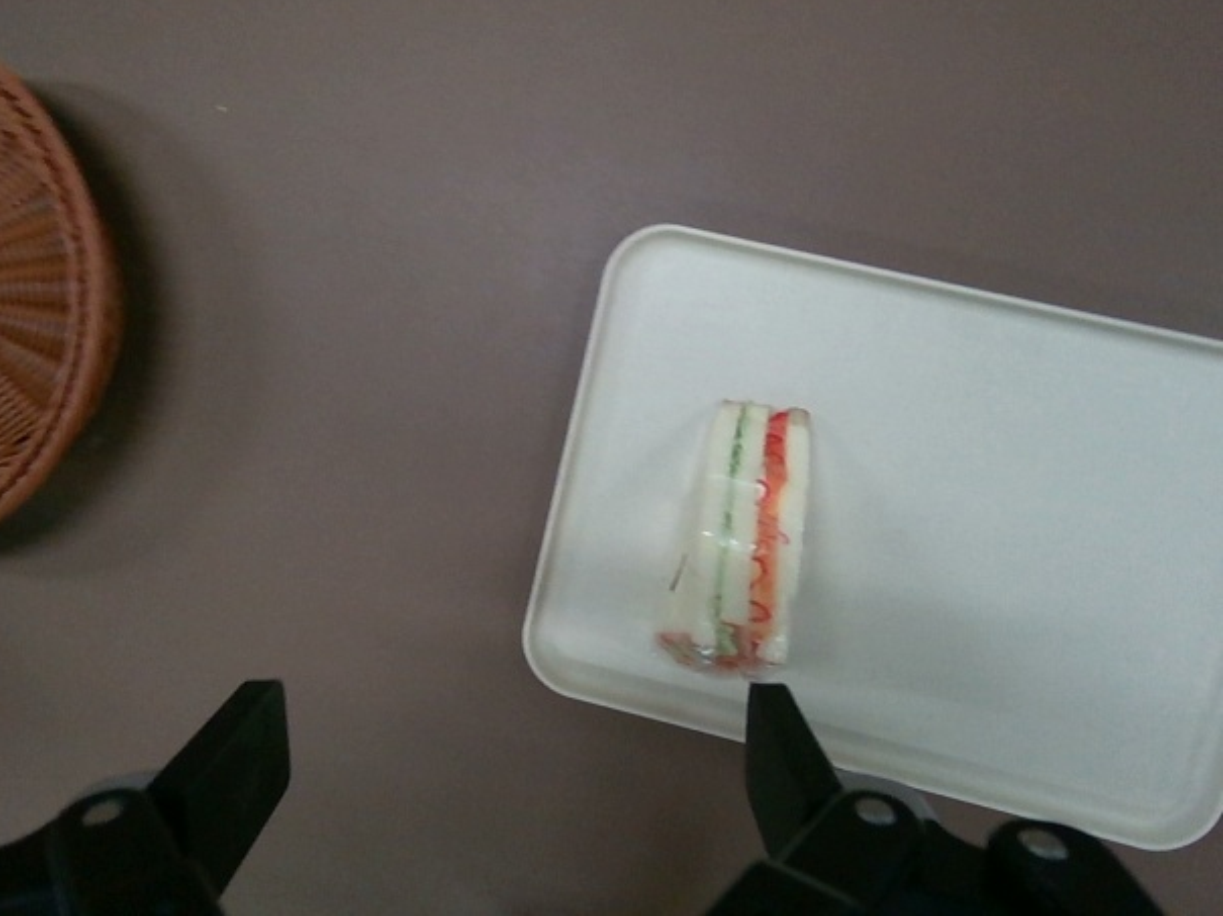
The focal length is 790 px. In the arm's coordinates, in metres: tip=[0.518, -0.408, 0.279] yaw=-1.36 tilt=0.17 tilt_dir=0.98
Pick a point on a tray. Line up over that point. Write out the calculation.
Tray: pixel (1009, 623)
Where the gripper would land: (616, 513)
Gap right in the picture ~ 0.211 m
Gap up in the picture ~ -0.059 m
Picture right, in the arm's axes = (cos(yaw), sin(yaw)) = (cos(-1.36), sin(-1.36)) = (0.209, -0.978)
Picture up, in the arm's axes = (-sin(yaw), cos(yaw)) = (0.978, 0.209)
Move = gap right * picture right + gap up * picture up = 0.211 * (0.209, -0.978) + (-0.059) * (0.978, 0.209) = (-0.014, -0.219) m
Goal = tip + move = (0.518, -0.408) + (-0.014, -0.219) = (0.504, -0.627) m
Distance to move = sqrt((-0.014)**2 + (-0.219)**2) = 0.219 m
Lined up before the move (within 0.02 m)? 0.219 >= 0.02, so no
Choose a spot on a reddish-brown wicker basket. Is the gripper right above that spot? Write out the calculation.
Reddish-brown wicker basket: pixel (25, 324)
Where the gripper would land: (616, 513)
Gap right in the picture ~ -0.343 m
Gap up in the picture ~ 0.111 m
Picture right, in the arm's axes = (cos(yaw), sin(yaw)) = (cos(-1.36), sin(-1.36)) = (0.209, -0.978)
Picture up, in the arm's axes = (-sin(yaw), cos(yaw)) = (0.978, 0.209)
Move = gap right * picture right + gap up * picture up = -0.343 * (0.209, -0.978) + 0.111 * (0.978, 0.209) = (0.037, 0.359) m
Goal = tip + move = (0.518, -0.408) + (0.037, 0.359) = (0.555, -0.049) m
Distance to move = sqrt(0.037**2 + 0.359**2) = 0.361 m
Lined up (within 0.02 m)? 0.361 >= 0.02, so no
